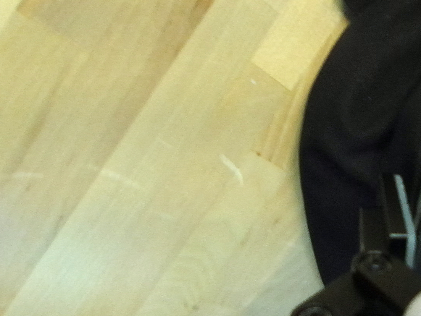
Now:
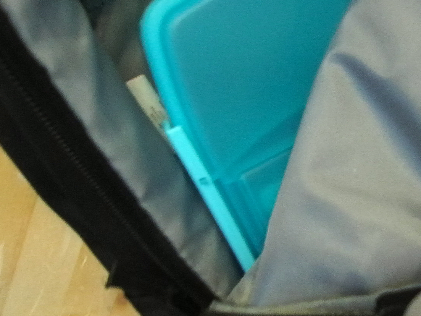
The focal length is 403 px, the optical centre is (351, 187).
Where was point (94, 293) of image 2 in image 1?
out of view
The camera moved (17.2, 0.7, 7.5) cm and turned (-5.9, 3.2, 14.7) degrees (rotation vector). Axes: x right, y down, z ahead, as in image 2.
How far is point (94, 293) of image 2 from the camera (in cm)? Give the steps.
Match in image 1: out of view, so can't triangulate
Estimated depth ≈ 25.8 cm
